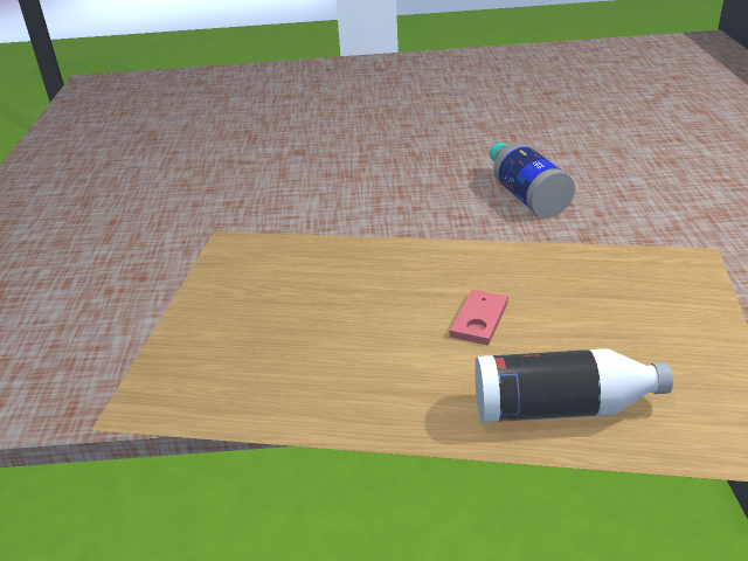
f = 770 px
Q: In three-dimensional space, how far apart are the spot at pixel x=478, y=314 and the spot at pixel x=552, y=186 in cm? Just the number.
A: 26
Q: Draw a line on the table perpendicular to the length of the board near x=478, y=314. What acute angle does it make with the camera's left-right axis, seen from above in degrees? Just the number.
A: 25
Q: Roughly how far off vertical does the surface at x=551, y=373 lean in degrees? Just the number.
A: 63
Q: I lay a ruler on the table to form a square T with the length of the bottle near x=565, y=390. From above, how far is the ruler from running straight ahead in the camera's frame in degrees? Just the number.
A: 2
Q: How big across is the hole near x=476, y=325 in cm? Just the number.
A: 2
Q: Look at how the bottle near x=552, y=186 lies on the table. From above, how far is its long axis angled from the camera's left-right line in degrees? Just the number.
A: 69
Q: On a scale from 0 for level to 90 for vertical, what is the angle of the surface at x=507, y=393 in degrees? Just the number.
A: 56
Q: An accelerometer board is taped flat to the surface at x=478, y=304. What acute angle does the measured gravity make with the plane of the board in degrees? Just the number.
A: 89
